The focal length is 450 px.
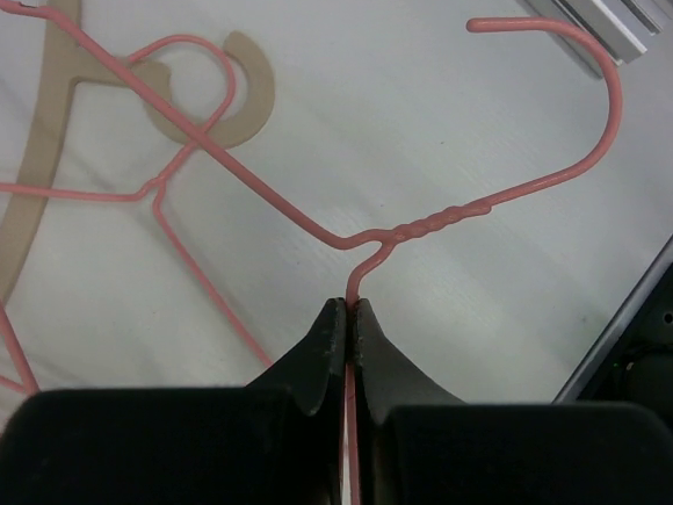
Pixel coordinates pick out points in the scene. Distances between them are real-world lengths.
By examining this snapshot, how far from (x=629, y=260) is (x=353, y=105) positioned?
9.05 inches

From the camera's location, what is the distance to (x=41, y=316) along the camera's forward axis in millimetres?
248

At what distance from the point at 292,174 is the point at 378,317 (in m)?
0.104

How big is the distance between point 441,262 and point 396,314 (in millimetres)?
46

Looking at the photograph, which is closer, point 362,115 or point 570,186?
point 362,115

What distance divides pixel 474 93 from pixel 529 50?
2.35 inches

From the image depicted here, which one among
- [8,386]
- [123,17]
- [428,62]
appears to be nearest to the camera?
[8,386]

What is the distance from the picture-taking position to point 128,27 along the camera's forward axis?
275mm

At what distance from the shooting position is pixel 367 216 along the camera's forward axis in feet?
0.952

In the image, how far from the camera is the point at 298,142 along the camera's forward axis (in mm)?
287

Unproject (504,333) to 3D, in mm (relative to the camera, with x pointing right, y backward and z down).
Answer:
(112, -300, 54)

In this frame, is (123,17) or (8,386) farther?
(123,17)

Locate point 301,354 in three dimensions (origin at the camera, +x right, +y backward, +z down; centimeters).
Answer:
(-0.8, -9.9, 2.2)

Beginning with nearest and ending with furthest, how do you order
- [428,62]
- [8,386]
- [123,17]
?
[8,386], [123,17], [428,62]

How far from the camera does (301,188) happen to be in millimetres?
284

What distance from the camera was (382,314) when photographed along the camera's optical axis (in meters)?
0.285

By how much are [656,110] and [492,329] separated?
22.2cm

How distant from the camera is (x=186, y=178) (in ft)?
0.890

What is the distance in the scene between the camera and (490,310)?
0.300 m

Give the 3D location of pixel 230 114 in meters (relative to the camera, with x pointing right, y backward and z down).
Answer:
(-0.065, -0.280, -0.085)

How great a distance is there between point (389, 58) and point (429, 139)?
6.2 cm

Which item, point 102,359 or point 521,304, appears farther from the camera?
point 521,304

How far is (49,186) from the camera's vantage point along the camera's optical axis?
0.255 m
